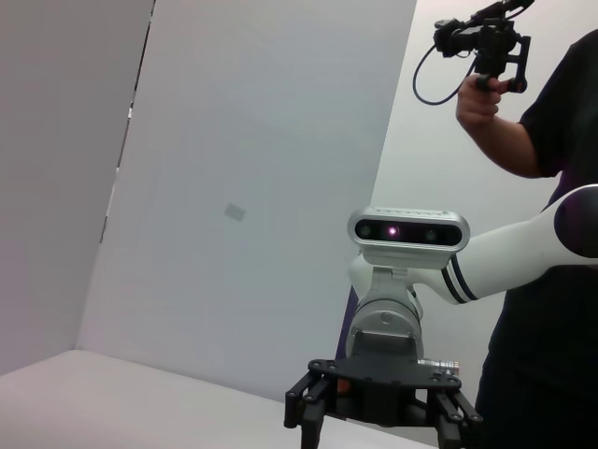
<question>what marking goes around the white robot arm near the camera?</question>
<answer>it has dark stripes running around it.</answer>
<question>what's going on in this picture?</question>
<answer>a white robot arm with a camera and a black gripper is over a white surface, while a person in dark clothes stands at the right holding up a black device with a cable.</answer>
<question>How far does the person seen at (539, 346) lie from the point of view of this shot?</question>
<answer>33 in</answer>
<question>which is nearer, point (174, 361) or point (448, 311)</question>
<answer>point (174, 361)</answer>
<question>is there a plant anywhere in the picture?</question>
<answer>no, there's no plant</answer>
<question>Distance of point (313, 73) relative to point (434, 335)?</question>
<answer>49 in</answer>
